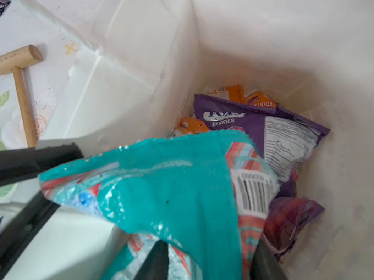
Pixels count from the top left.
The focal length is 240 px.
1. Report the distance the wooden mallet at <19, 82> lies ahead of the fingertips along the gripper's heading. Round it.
31 centimeters
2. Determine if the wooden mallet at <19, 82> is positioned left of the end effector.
Yes
